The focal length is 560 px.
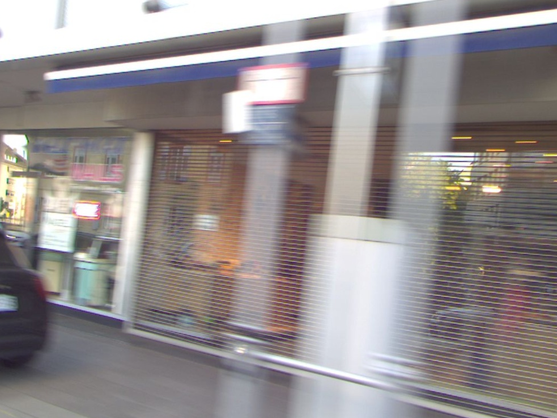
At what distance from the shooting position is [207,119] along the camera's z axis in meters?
7.11

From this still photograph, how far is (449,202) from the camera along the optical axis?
5.80m

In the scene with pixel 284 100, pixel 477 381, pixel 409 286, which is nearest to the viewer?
pixel 409 286

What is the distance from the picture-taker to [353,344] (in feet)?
9.67

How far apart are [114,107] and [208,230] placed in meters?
2.11

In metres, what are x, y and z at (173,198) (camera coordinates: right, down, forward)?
(-1.48, -0.13, 7.90)

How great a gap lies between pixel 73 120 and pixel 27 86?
102 cm

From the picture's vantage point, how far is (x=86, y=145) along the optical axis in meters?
9.22

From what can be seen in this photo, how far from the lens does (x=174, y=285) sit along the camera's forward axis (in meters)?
8.54

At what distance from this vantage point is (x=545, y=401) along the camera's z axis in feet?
17.8

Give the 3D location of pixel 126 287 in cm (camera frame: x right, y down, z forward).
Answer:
(-228, 113, 832)

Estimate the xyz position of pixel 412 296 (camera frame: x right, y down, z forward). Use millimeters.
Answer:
(607, 384, 2506)

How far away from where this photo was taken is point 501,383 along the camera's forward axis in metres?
5.79

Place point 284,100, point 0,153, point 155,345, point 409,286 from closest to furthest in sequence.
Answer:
point 409,286
point 284,100
point 155,345
point 0,153

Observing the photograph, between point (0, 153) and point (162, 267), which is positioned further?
point (0, 153)

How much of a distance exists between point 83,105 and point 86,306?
123 inches

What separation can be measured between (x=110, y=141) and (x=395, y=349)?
696 cm

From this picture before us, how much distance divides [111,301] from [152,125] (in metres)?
3.82

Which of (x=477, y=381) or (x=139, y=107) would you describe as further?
(x=139, y=107)

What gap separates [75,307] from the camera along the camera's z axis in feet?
29.1

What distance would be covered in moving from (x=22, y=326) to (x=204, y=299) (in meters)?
3.40

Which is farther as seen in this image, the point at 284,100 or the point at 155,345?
the point at 155,345

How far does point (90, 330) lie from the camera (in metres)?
8.14
